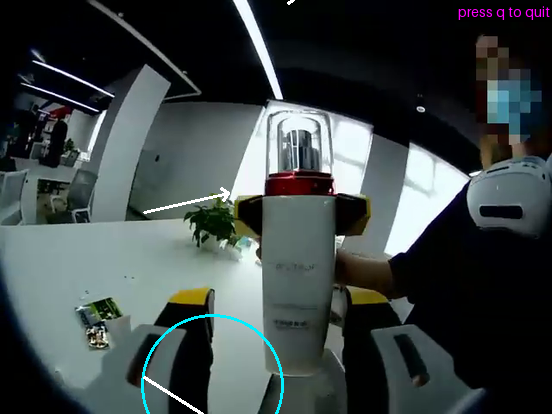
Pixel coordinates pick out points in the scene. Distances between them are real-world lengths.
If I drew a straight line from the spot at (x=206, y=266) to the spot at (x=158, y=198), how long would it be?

8.8 feet

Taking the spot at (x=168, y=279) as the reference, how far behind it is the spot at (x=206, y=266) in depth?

0.9 feet

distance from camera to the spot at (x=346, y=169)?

8.1 feet

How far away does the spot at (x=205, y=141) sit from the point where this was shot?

9.0 feet

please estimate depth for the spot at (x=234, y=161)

8.8 feet

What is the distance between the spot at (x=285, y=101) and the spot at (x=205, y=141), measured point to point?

4.8 feet

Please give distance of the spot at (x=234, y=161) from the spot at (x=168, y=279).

7.5 feet

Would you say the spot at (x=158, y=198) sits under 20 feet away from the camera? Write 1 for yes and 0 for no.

1

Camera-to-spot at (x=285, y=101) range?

8.5 feet

